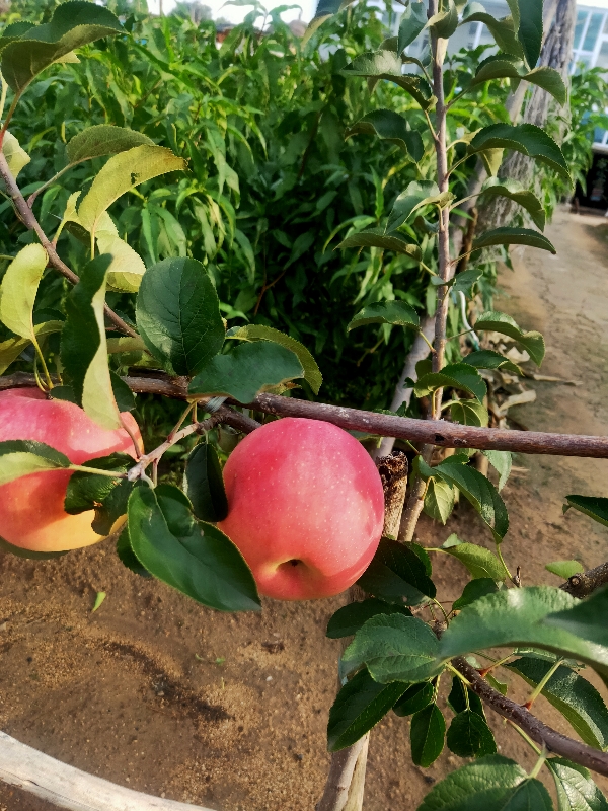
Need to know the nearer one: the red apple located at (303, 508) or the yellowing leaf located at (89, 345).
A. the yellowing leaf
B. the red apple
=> A
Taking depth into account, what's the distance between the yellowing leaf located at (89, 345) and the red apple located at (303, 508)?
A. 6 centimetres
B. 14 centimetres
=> B
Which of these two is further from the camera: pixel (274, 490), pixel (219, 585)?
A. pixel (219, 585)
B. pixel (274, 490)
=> B
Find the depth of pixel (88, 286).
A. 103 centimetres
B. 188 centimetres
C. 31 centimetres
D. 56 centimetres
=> C
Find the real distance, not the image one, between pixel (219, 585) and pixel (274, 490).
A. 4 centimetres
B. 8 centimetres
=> B
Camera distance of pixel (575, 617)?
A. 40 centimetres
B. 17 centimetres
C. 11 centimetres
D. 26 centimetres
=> D
